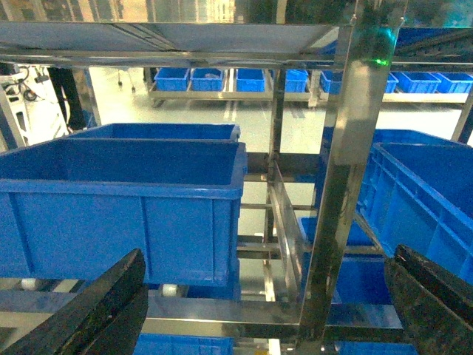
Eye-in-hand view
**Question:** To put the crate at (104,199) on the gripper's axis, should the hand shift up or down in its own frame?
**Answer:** Go down.

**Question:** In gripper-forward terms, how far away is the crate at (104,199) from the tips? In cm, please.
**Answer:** Close to 27.7 centimeters.

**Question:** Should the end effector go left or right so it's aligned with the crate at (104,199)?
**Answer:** Easy: left.

